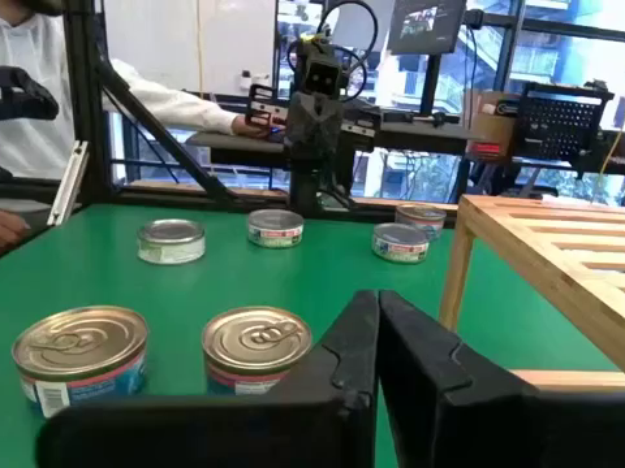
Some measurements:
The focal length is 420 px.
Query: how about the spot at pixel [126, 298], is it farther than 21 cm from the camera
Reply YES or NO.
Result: YES.
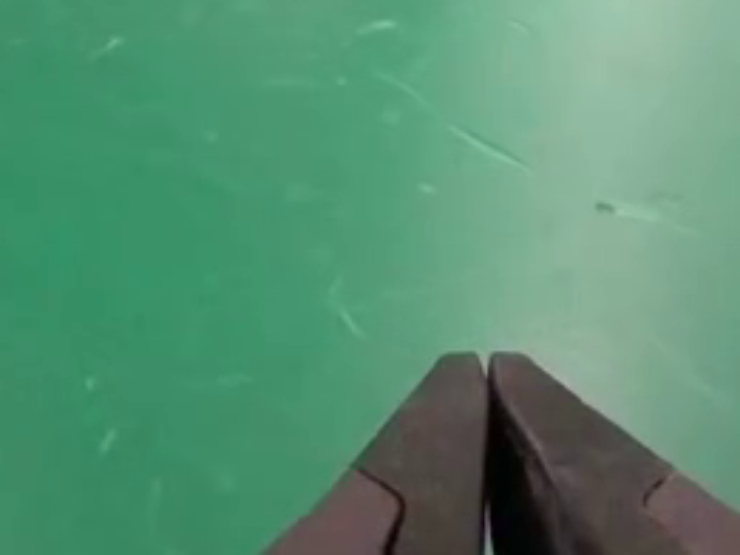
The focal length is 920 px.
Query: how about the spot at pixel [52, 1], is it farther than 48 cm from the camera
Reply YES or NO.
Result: NO.
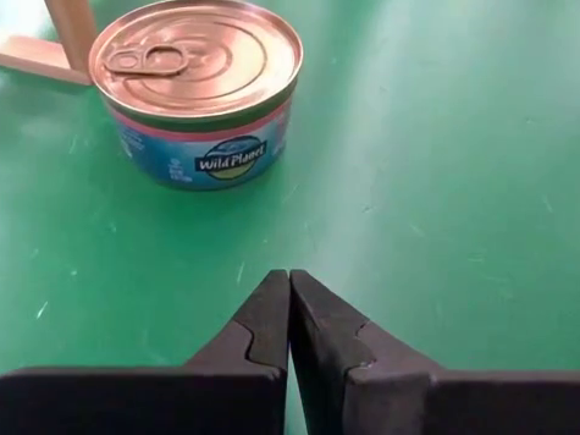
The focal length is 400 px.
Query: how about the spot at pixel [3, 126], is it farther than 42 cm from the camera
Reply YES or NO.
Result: NO.
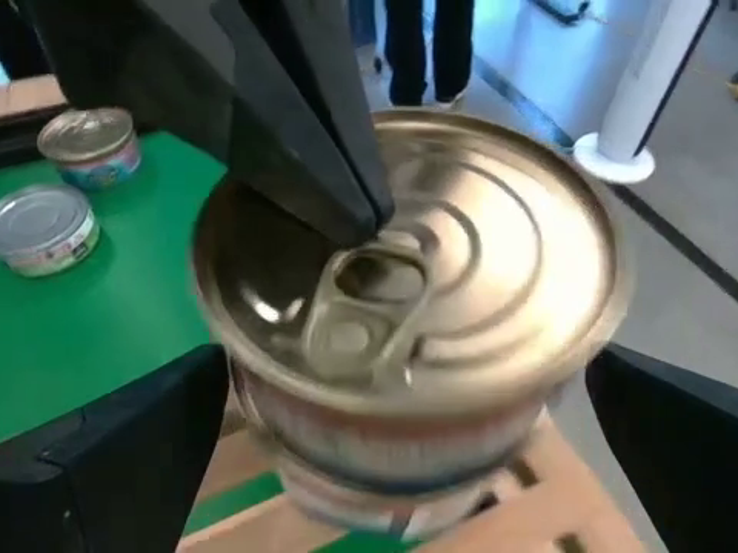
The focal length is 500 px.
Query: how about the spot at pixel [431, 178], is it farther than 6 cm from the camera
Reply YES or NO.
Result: YES.
